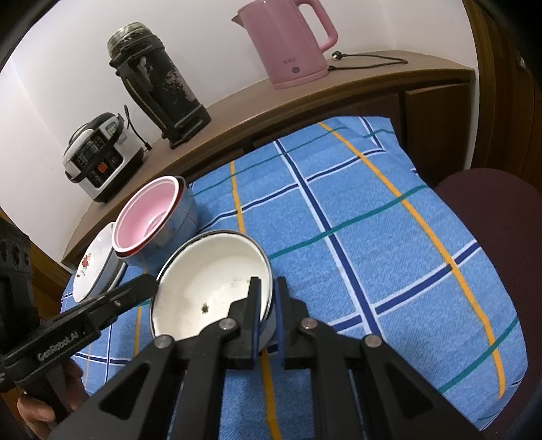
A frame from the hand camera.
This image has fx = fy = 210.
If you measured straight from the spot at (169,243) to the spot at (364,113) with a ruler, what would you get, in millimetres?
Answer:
404 mm
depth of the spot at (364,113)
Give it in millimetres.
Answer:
325 mm
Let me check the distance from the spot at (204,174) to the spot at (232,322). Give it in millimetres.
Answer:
345 mm
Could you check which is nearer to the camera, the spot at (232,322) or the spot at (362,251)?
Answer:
the spot at (232,322)
